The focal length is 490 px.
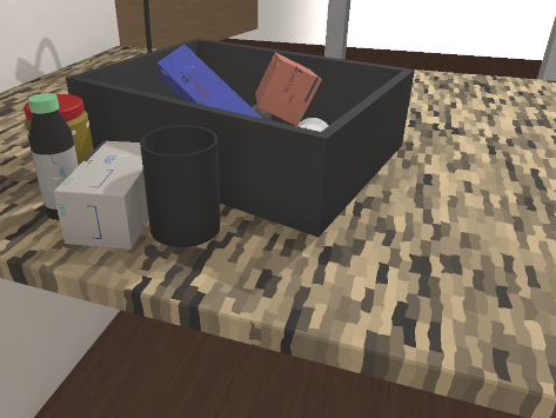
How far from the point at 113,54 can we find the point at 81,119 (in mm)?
739

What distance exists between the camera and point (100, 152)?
57.0cm

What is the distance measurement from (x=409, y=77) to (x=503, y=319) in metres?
0.378

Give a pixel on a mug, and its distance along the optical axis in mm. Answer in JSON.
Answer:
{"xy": [181, 184], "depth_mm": 486}

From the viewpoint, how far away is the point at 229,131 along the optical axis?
0.548 m

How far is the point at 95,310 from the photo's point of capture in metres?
1.464

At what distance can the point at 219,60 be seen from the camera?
86.0 cm

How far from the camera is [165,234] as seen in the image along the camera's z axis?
1.709ft

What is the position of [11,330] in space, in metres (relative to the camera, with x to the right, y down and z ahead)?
(-0.631, 0.287, 1.118)

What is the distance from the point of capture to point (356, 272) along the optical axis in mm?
502

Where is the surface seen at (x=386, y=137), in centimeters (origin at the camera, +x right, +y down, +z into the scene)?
(14.9, -10.0, 68.1)

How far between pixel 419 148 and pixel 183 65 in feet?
1.245

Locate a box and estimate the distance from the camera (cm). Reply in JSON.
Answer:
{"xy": [105, 198], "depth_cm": 48.7}

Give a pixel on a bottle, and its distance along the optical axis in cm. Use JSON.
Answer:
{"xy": [51, 147], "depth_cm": 51.6}

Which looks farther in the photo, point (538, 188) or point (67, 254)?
point (538, 188)

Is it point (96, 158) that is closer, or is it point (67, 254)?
point (67, 254)

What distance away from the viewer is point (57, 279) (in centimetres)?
48.6

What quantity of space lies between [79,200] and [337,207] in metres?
0.292

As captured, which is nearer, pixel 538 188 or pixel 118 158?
pixel 118 158

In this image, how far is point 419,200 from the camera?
0.629 meters
